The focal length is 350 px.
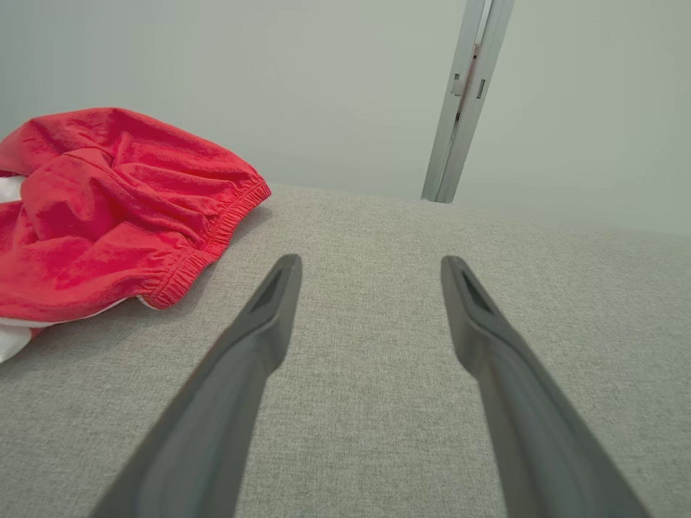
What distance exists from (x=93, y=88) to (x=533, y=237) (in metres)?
0.830

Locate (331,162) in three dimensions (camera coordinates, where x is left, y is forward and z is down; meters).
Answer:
(0.029, 0.748, -0.208)

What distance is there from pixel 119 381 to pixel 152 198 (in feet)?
0.448

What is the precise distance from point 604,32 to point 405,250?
62.3 cm

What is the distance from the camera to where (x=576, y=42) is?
0.597m

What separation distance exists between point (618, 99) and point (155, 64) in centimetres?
90.0

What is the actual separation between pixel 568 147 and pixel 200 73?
0.757m

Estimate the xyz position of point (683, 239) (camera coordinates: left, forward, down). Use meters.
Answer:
(-0.490, 0.472, -0.028)

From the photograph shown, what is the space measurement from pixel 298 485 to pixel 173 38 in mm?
744

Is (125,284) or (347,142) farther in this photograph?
(347,142)

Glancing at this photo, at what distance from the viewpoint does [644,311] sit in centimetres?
30.6

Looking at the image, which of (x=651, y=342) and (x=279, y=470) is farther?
(x=651, y=342)

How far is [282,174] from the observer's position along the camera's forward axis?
0.767 m

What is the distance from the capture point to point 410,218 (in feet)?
1.354

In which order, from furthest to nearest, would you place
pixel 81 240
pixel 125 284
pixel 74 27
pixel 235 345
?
pixel 74 27
pixel 81 240
pixel 125 284
pixel 235 345

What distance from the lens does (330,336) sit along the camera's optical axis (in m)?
0.250

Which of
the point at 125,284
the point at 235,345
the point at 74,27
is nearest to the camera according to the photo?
the point at 235,345

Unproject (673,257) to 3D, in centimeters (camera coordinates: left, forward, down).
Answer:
(-41.4, 41.4, -0.2)

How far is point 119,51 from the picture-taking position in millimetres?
642

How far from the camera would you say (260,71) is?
654mm

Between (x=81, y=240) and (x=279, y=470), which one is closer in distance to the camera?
(x=279, y=470)

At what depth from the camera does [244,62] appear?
2.122ft

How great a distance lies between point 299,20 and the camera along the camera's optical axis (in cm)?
60.4
